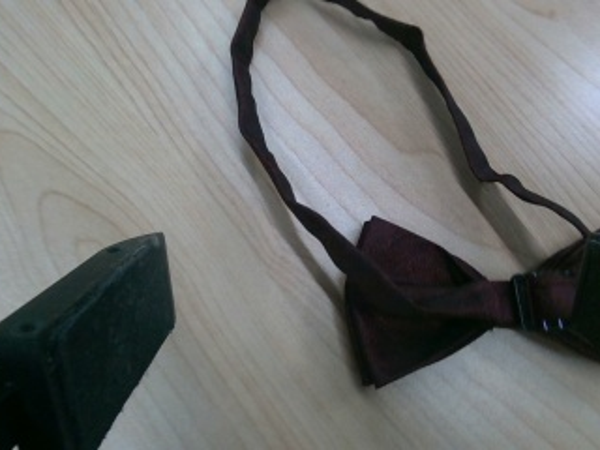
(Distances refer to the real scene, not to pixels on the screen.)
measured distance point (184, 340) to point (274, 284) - 37 millimeters
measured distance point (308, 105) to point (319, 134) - 13 millimeters
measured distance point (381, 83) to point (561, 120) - 84 millimeters
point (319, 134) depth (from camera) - 166 millimeters
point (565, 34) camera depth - 181 millimeters
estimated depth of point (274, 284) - 153 millimeters
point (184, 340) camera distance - 148 millimeters
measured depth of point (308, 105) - 168 millimeters
